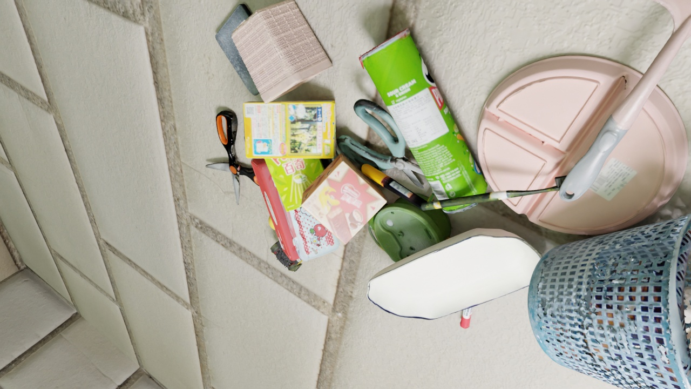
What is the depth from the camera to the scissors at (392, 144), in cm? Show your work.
Edge pixels: (337, 144), (424, 186)
True span across the view ≈ 13.9 cm
Span in pixels = √((424 − 337)² + (186 − 144)²) = 97 px
Focal length ≈ 500 px
Distance = focal length × true span / span in pixels = 500 × 13.9 / 97 = 71.6 cm
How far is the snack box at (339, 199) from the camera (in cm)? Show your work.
Edge pixels: (318, 176), (367, 222)
True span across the view ≈ 10.4 cm
Span in pixels = √((367 − 318)² + (222 − 176)²) = 67 px
Distance = focal length × true span / span in pixels = 500 × 10.4 / 67 = 77.6 cm
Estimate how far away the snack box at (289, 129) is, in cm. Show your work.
Edge pixels: (243, 128), (335, 128)
True span across the view ≈ 14.1 cm
Span in pixels = 335 − 243 = 92 px
Distance = focal length × true span / span in pixels = 500 × 14.1 / 92 = 76.6 cm
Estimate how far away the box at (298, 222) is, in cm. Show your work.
Edge pixels: (251, 161), (334, 251)
True span across the view ≈ 22.2 cm
Span in pixels = √((334 − 251)² + (251 − 161)²) = 122 px
Distance = focal length × true span / span in pixels = 500 × 22.2 / 122 = 91.0 cm
